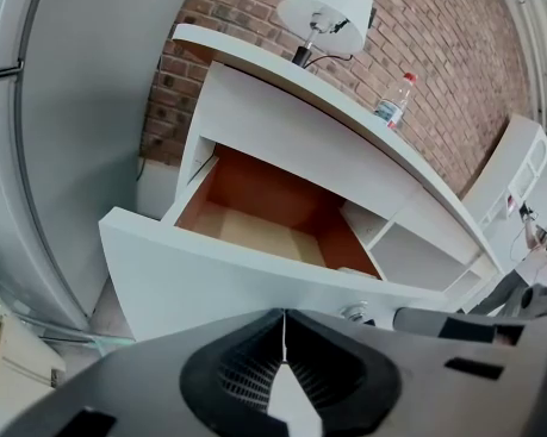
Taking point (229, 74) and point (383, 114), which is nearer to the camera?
point (229, 74)

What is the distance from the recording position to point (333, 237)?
14.41 inches

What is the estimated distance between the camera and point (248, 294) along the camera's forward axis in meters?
0.103

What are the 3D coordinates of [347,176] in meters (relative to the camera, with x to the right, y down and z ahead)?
(0.095, -0.054, 0.219)

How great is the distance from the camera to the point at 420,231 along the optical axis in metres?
0.303

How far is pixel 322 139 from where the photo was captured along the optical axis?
0.630 feet

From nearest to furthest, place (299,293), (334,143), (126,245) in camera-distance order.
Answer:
(126,245), (299,293), (334,143)

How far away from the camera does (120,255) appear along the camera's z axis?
0.085m

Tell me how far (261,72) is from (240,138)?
0.253ft

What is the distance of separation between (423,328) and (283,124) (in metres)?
0.224

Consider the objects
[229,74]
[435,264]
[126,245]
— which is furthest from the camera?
[435,264]

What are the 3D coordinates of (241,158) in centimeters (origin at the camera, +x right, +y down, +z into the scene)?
(-6.0, -11.1, 32.4)

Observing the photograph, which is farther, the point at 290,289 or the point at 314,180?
the point at 314,180

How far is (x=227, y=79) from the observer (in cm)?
15.1

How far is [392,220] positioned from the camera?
0.875 ft

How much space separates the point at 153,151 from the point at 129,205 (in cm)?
24.6

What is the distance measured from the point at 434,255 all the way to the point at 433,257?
0.41 inches

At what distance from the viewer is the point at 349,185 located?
0.744 feet

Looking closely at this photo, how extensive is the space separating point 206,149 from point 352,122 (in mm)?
185

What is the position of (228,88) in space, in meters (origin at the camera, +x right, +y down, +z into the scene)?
(-0.047, -0.131, 0.157)

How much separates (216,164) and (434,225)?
449 mm

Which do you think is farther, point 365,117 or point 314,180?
point 314,180

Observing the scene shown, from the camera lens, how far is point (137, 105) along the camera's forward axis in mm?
448
